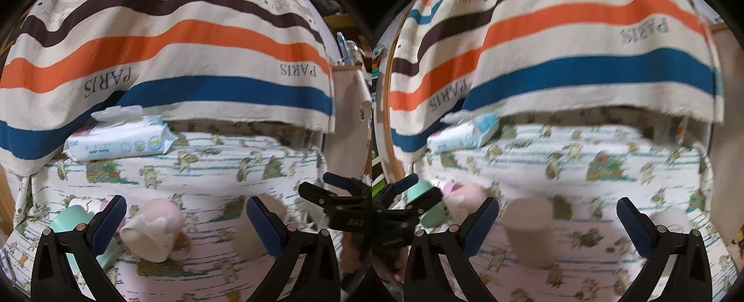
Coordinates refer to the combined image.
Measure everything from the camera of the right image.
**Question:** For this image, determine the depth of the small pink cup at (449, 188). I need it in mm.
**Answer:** 285 mm.

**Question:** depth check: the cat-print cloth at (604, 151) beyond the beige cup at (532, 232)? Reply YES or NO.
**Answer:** YES.

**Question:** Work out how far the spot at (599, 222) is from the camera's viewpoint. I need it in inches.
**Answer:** 10.5 in.

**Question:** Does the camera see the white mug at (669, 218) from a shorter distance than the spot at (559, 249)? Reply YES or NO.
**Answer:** YES.

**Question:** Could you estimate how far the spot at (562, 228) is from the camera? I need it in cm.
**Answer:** 26.2 cm.

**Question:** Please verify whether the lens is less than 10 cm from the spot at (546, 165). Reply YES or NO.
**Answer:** NO.

